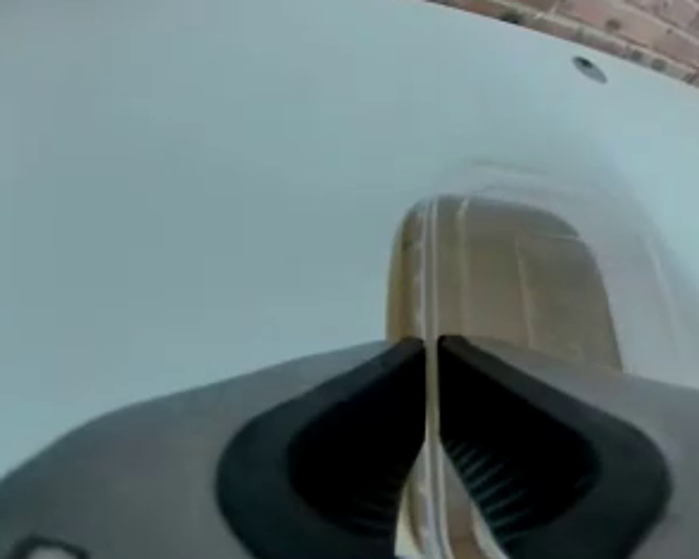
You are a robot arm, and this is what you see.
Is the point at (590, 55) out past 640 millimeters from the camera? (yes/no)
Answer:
no
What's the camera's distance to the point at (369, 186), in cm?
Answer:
22.7 centimeters
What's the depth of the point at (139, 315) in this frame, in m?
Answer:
0.178 meters
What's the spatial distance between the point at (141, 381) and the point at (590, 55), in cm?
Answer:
59.5 centimeters
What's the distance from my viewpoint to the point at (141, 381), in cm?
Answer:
16.8 centimeters
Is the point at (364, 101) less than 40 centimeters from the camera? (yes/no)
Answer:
yes
